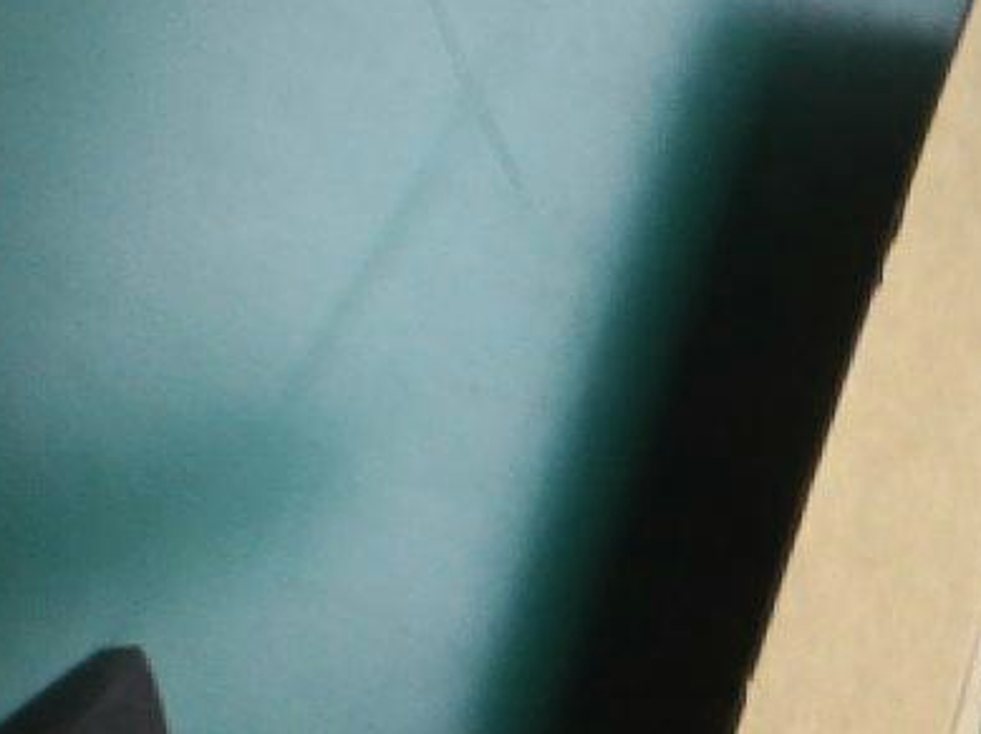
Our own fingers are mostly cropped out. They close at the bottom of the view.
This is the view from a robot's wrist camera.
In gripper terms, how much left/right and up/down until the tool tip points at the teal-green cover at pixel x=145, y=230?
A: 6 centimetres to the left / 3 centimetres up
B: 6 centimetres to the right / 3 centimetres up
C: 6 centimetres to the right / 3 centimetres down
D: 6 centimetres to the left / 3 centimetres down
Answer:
A
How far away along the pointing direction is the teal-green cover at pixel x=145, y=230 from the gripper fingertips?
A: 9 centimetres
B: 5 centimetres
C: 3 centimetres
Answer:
A
